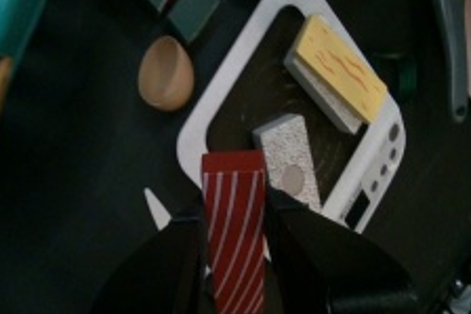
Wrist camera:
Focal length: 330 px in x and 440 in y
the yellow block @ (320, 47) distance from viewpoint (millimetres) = 240
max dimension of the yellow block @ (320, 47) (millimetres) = 78
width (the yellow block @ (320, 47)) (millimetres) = 30
